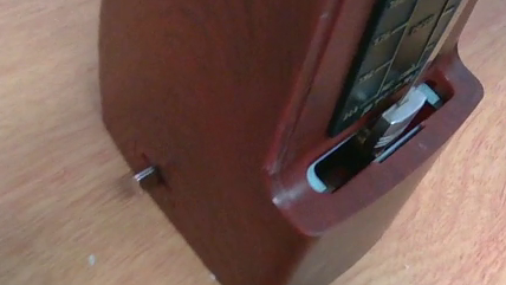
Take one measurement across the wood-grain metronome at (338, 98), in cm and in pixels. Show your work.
True size ≈ 12.3 cm
Edge pixels: (102, 98), (480, 98)
Size in the image = 480 - 102 = 378 px
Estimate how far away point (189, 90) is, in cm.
11.5
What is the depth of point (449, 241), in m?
0.19
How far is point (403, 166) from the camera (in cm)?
12.0
